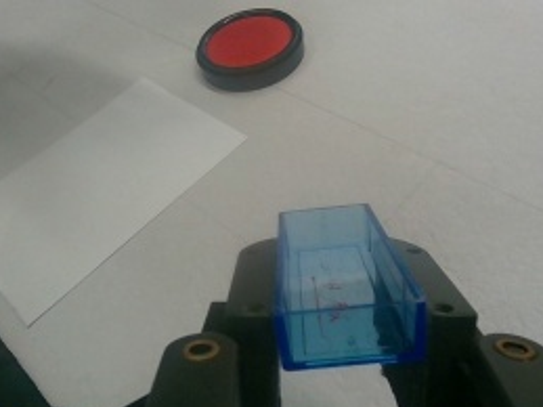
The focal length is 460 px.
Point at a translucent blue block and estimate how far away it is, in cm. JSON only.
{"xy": [349, 311], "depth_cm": 7.6}
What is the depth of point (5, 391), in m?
0.195
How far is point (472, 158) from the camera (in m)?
0.221
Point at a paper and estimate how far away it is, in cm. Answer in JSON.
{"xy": [42, 225], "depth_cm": 24.6}
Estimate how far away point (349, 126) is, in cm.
24.7
